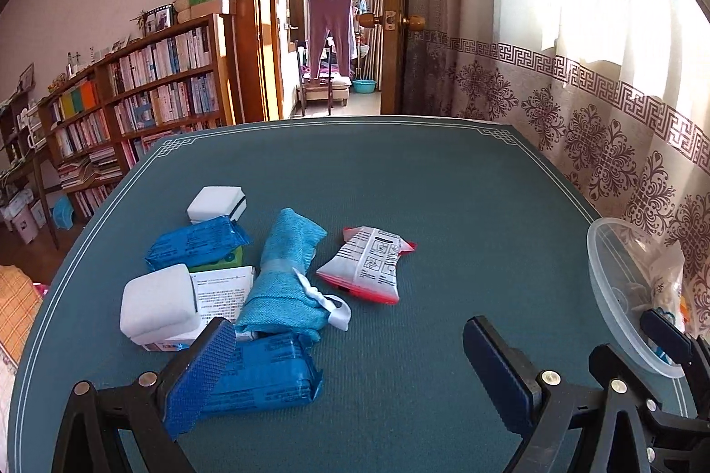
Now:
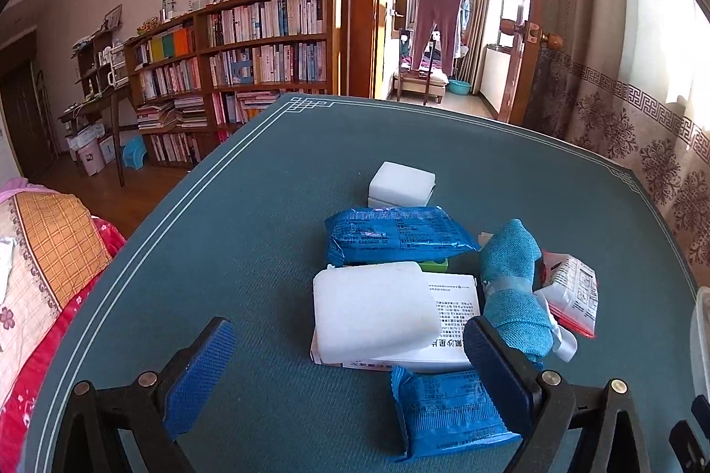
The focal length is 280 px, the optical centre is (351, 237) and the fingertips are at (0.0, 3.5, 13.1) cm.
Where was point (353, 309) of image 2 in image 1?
[136, 307]
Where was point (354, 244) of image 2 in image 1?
[157, 259]
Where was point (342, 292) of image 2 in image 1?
[133, 295]
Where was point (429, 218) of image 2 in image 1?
[212, 227]
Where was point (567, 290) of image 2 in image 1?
[350, 260]
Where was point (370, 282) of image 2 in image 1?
[150, 284]
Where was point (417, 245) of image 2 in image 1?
[197, 250]
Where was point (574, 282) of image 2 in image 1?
[363, 252]
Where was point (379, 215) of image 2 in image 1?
[179, 234]
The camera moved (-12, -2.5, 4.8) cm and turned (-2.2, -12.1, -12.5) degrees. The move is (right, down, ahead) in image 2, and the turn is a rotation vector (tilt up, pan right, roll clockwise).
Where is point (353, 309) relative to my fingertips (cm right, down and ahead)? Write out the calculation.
Same point in image 1: (136, 307)
Lens distortion: too large to triangulate
Estimated depth ~ 13.2 cm
Right of the camera = (x - centre x) * depth / focal length = (353 - 351) * 13.2 / 280 = 0.1 cm
Down from the camera = (y - centre y) * depth / focal length = (309 - 237) * 13.2 / 280 = 3.4 cm
From the fingertips = (right, down, depth) - fingertips = (0.1, 3.4, 13.2) - (0.0, 3.5, 13.1) = (0.1, -0.1, 0.1) cm
Between the fingers? yes
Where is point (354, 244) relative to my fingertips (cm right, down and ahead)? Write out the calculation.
Same point in image 1: (157, 259)
Lens distortion: too large to triangulate
Estimated depth ~ 17.6 cm
Right of the camera = (x - centre x) * depth / focal length = (354 - 351) * 17.6 / 280 = 0.2 cm
Down from the camera = (y - centre y) * depth / focal length = (244 - 237) * 17.6 / 280 = 0.4 cm
From the fingertips = (right, down, depth) - fingertips = (0.2, 0.4, 17.6) - (0.0, 3.5, 13.1) = (0.2, -3.1, 4.5) cm
Between the fingers? no
